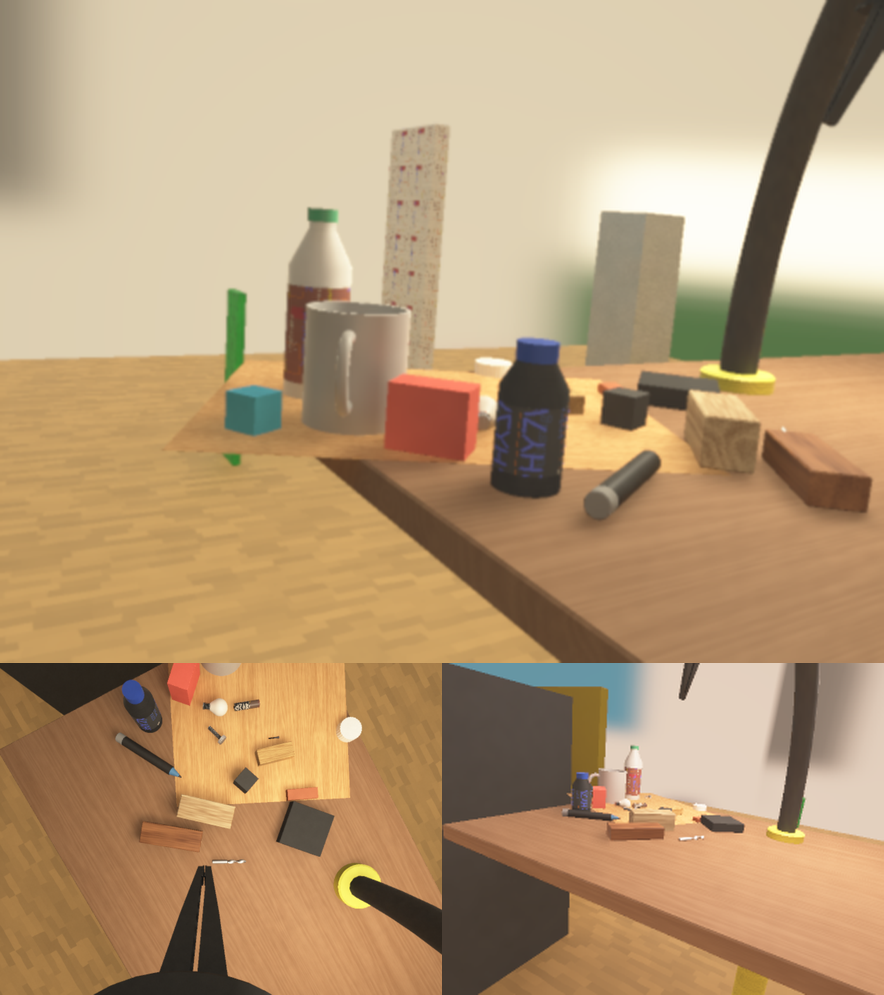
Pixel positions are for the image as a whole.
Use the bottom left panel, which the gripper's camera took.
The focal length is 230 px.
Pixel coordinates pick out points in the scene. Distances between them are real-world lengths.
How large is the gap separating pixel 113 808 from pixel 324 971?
54.6cm

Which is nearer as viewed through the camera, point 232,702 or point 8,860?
point 232,702

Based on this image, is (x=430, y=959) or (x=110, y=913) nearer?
(x=110, y=913)

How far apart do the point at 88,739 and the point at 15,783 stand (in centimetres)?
111.5

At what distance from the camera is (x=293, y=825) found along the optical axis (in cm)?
45.0

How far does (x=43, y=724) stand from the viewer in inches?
47.63

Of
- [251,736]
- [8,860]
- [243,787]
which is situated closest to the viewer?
[243,787]

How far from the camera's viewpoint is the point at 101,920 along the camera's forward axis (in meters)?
0.462

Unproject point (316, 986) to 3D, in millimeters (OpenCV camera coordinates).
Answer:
(200, 329, 485)

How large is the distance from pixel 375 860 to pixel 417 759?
1.223 m

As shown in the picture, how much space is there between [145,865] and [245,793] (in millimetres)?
246

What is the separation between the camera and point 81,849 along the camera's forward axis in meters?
0.457

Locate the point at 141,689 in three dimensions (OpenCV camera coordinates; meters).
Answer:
(-0.122, -0.213, 0.354)

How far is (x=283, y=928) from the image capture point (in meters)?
0.479

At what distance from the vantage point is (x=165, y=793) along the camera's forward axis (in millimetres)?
462

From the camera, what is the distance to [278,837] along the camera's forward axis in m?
0.464

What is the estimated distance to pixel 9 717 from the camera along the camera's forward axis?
120.1 centimetres
